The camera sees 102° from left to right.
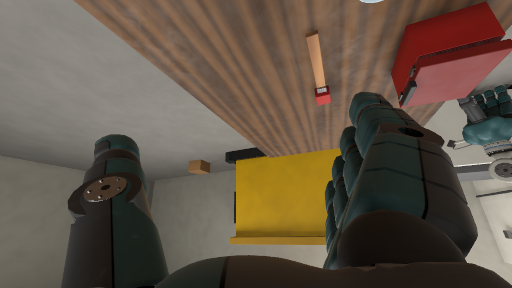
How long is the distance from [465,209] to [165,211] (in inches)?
249.59

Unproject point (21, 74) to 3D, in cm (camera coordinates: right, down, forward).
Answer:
(-198.0, -58.7, 175.2)

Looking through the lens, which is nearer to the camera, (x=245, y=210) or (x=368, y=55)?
(x=368, y=55)

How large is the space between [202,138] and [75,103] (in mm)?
1521

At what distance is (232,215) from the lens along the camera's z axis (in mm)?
4840

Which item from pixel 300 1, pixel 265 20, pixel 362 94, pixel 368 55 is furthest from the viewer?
pixel 368 55

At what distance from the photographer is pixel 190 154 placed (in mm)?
3932

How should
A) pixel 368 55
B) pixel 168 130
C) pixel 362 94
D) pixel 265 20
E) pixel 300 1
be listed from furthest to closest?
pixel 168 130 → pixel 368 55 → pixel 265 20 → pixel 300 1 → pixel 362 94

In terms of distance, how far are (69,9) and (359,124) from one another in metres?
1.809

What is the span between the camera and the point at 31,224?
12.647ft

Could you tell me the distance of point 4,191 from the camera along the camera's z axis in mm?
3610

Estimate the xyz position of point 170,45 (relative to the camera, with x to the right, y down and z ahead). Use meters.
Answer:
(-0.206, -0.238, 0.501)

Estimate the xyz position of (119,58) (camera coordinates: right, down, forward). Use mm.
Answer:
(-1065, -667, 1620)

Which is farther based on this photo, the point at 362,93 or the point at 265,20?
the point at 265,20

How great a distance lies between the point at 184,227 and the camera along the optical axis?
5221 millimetres

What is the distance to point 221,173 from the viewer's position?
17.419ft

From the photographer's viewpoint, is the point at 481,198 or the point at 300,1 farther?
the point at 481,198

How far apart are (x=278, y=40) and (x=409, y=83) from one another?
12.43 inches

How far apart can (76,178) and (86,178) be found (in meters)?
6.022

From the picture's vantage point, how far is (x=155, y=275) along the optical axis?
7.6cm

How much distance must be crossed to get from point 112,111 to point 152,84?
81.9 cm

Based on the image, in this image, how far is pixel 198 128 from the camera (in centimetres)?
286.3

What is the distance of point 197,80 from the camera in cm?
62.7
